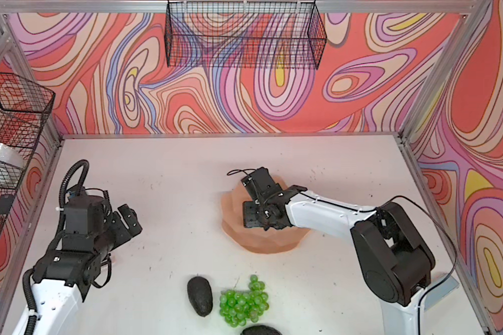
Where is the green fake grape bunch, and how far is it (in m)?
(238, 308), 0.805 m
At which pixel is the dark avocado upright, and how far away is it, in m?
(200, 293), 0.840 m
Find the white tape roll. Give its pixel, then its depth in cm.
(3, 157), 73.7 cm
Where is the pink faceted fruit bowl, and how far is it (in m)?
(259, 239), 0.982 m
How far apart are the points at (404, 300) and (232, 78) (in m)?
0.78
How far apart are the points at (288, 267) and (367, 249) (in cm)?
42.1
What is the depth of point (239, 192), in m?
1.04
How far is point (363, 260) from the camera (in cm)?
56.0
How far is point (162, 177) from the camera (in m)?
1.13
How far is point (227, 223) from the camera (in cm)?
97.1
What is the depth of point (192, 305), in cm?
84.4
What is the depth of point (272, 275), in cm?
92.0
